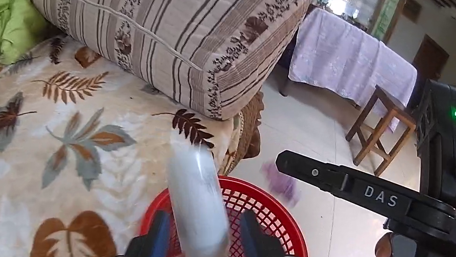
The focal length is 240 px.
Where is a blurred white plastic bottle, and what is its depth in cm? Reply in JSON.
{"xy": [199, 219], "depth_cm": 11.2}
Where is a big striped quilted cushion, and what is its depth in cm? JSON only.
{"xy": [169, 5], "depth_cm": 34.1}
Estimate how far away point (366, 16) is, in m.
2.27
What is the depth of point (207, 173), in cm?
11.7
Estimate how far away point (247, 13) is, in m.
0.30
